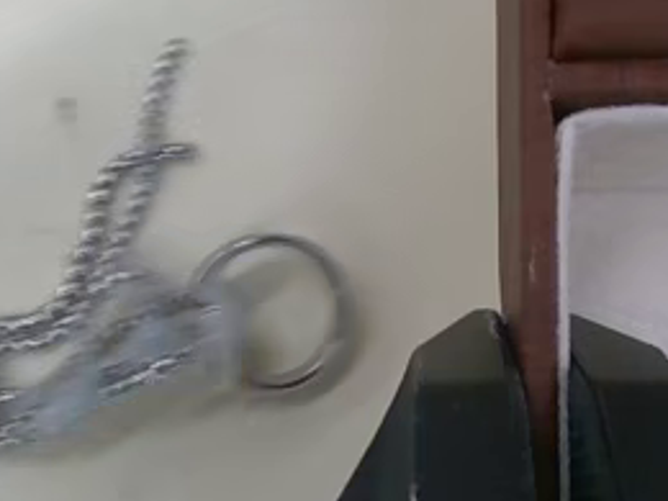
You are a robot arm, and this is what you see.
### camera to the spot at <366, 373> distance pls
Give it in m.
0.14 m

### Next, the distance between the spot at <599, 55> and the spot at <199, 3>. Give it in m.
0.08 m

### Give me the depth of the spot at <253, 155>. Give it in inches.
6 in

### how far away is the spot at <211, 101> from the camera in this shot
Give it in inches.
6 in

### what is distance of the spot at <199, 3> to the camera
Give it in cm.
15 cm

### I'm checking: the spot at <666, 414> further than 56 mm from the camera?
yes

